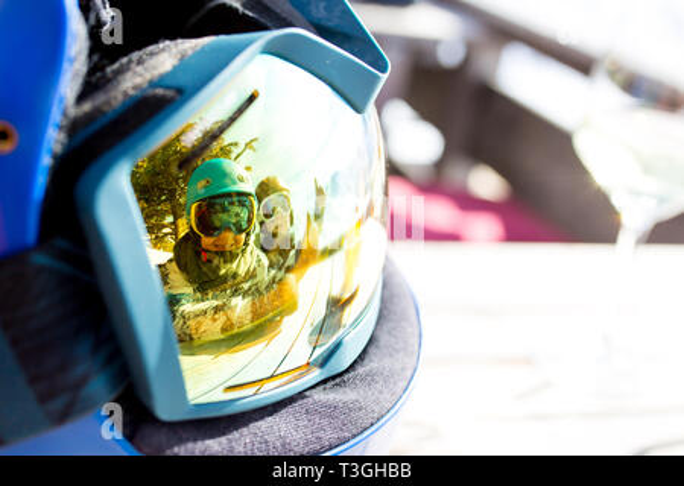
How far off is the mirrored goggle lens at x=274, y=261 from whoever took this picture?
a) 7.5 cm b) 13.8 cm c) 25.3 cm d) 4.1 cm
c)
